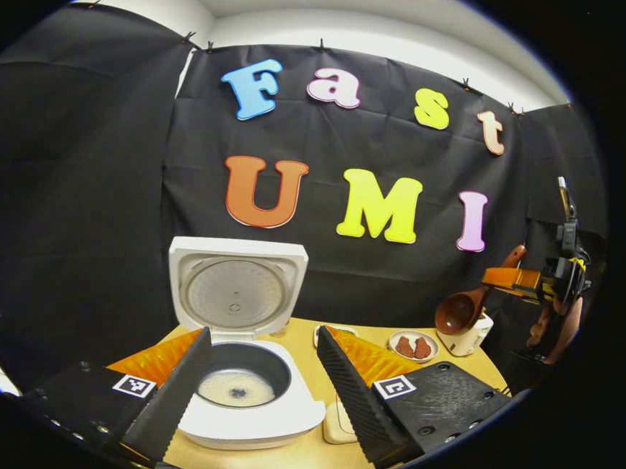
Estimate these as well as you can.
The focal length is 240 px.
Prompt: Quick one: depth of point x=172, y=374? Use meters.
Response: 0.072 m.

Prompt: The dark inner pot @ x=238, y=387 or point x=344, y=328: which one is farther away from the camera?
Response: Point x=344, y=328.

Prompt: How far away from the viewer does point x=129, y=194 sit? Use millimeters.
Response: 598 mm.

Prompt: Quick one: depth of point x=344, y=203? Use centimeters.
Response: 84.4 cm.

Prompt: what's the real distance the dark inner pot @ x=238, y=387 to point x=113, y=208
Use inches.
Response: 28.2 in.

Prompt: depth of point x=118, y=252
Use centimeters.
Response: 58.3 cm.

